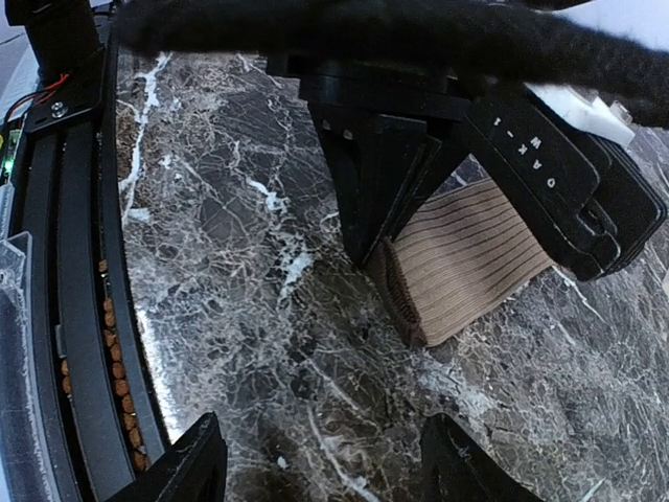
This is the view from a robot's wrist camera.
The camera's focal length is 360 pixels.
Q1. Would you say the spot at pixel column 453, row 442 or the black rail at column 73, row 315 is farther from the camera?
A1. the black rail at column 73, row 315

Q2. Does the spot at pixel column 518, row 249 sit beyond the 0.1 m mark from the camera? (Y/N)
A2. Y

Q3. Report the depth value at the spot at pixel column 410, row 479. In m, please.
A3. about 0.126 m

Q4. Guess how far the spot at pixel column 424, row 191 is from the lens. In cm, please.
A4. about 14.2 cm

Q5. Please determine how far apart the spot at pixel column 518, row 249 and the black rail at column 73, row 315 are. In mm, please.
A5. about 244 mm

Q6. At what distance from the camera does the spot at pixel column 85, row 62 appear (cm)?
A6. about 23.5 cm

